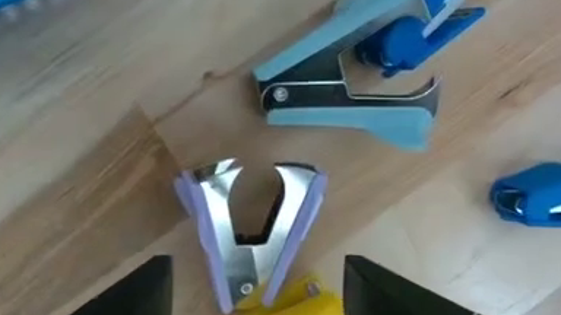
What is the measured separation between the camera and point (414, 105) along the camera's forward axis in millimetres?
151

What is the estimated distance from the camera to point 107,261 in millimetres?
147

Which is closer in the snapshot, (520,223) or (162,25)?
(162,25)

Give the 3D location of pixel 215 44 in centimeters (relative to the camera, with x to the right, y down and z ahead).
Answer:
(-2.1, -3.5, 14.9)

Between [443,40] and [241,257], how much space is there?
0.095 metres

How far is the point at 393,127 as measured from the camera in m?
0.150

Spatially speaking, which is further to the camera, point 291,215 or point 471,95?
point 471,95

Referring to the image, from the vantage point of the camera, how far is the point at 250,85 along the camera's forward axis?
156 mm

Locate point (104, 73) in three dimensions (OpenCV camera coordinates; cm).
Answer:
(-5.3, -2.5, 13.8)

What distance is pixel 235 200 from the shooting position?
0.527ft

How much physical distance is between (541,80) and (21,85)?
0.190m

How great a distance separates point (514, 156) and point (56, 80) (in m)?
0.176

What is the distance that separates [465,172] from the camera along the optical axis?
19.6cm

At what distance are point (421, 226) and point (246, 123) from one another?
0.085 metres

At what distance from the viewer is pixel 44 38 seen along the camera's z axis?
0.426 feet

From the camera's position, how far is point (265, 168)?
163 mm

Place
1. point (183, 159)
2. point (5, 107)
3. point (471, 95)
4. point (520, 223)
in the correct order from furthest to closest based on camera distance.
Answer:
point (520, 223), point (471, 95), point (183, 159), point (5, 107)

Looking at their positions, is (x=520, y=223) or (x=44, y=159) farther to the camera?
(x=520, y=223)

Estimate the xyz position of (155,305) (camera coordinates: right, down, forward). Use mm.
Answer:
(-22, 26, 78)

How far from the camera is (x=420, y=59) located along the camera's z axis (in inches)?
6.26

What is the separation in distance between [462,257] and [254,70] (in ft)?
0.390

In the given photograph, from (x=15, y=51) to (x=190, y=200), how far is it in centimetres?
6.6

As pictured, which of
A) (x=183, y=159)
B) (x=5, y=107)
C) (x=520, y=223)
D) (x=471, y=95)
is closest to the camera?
(x=5, y=107)
